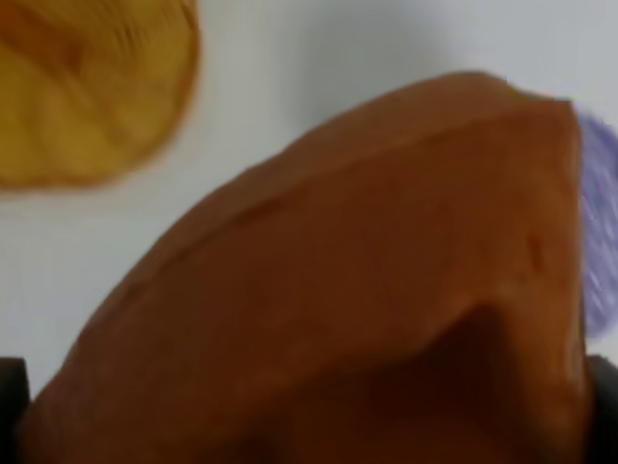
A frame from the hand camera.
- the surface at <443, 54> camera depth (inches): 12.9
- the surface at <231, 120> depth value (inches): 12.6
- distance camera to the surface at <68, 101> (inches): 12.4
